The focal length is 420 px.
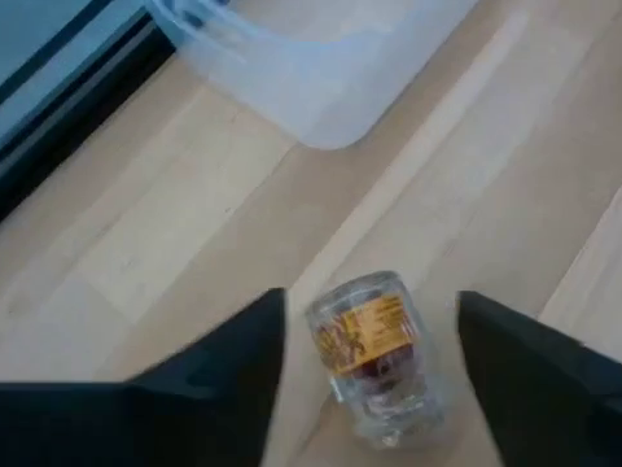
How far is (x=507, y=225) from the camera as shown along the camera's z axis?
19.2 centimetres

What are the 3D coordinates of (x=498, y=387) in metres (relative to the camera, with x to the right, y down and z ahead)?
(0.038, 0.031, 0.083)

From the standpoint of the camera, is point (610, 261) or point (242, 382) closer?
point (242, 382)

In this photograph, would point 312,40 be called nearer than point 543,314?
No

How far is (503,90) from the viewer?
8.49 inches

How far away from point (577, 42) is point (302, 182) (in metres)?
0.17

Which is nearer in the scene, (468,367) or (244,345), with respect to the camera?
(244,345)

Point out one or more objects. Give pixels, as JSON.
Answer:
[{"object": "small clear glass spice jar", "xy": [368, 357]}]

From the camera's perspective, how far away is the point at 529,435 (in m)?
0.07

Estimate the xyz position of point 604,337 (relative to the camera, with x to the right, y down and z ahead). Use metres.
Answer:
(0.124, 0.044, 0.171)

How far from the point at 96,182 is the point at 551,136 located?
9.25 inches

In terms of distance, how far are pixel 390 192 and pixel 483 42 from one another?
0.10m

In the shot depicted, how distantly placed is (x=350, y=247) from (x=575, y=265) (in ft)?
0.33

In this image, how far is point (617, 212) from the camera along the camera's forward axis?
188mm

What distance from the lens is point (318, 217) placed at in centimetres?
20.4

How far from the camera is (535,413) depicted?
0.231 ft

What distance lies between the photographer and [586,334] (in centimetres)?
17.2

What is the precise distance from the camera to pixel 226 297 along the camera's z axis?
0.20 metres
